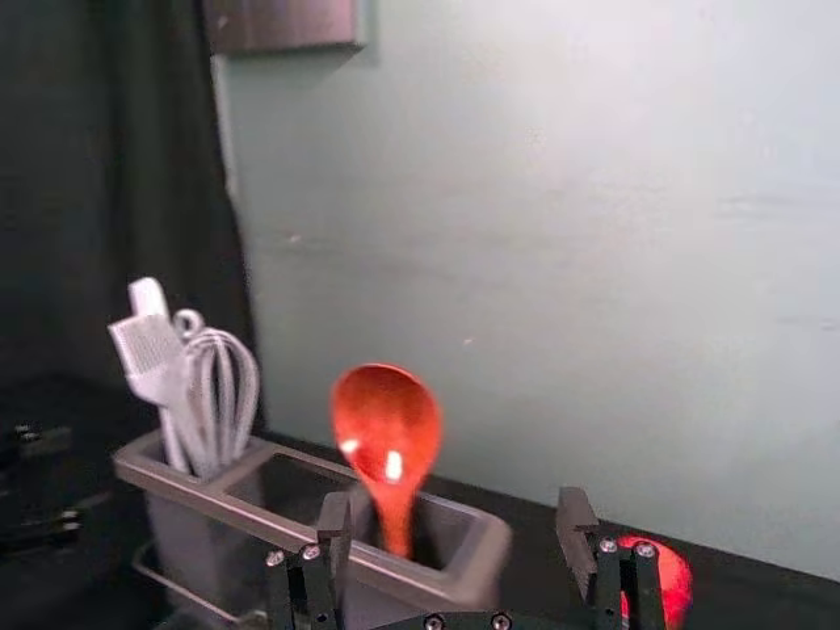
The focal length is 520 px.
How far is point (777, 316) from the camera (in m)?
0.66
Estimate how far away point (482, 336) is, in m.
0.83
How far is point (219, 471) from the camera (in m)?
0.30
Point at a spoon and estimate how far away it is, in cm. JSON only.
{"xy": [386, 414], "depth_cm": 28.1}
